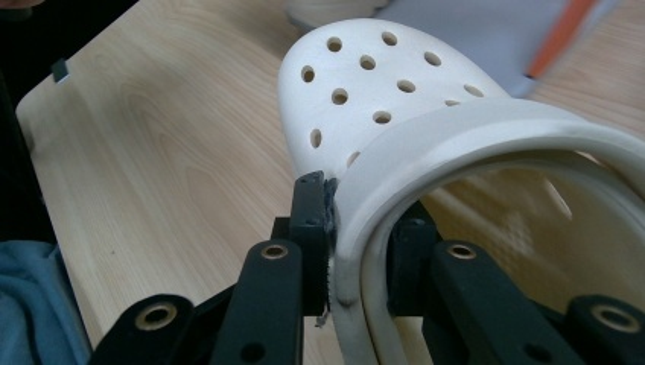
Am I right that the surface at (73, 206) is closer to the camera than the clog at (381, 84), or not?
no
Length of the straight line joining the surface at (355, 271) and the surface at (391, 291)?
approx. 1.1 centimetres
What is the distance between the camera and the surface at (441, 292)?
approx. 6.6 centimetres
